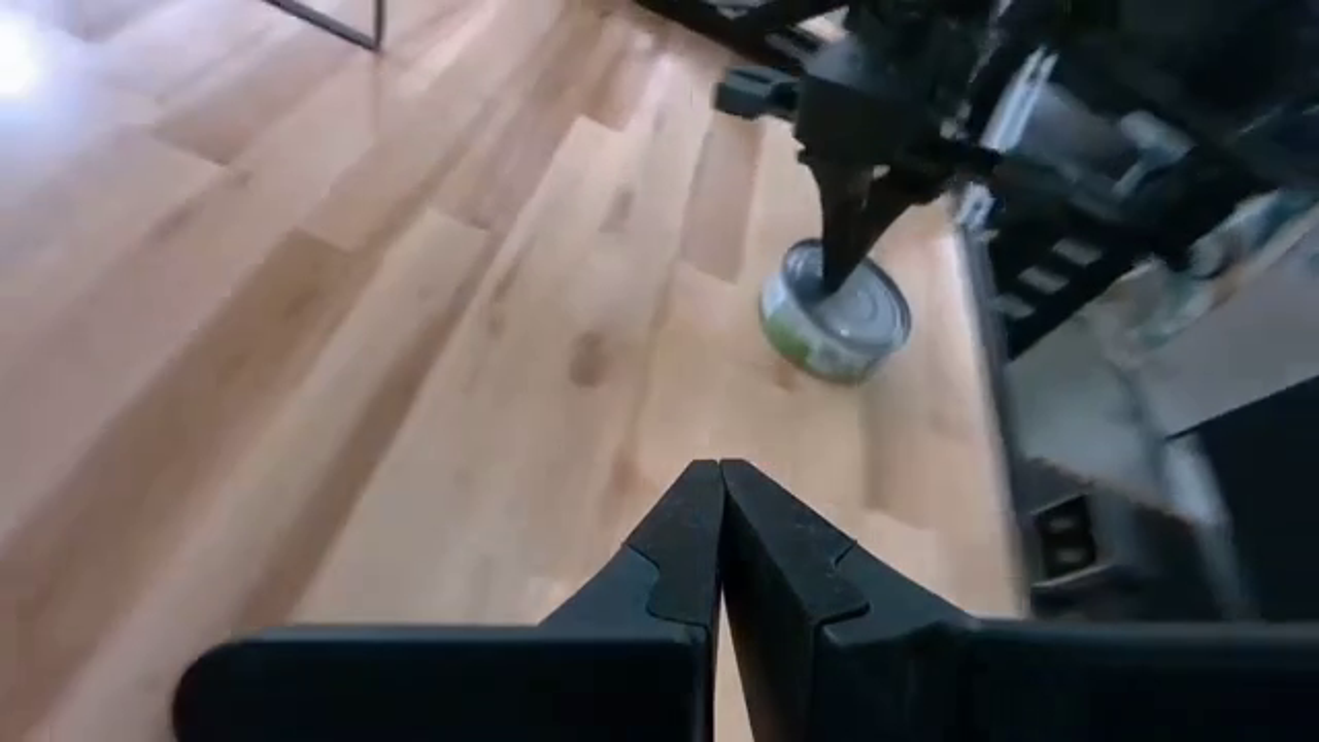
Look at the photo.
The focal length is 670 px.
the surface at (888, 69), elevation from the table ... 15 centimetres
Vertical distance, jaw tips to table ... 17 centimetres
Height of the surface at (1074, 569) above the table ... 3 centimetres
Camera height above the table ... 25 centimetres
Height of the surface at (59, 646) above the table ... 0 centimetres
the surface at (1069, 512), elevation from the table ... 4 centimetres
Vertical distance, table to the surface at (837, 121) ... 13 centimetres
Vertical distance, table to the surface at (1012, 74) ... 9 centimetres
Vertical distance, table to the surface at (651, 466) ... 0 centimetres
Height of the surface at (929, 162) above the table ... 12 centimetres
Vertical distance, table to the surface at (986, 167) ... 14 centimetres
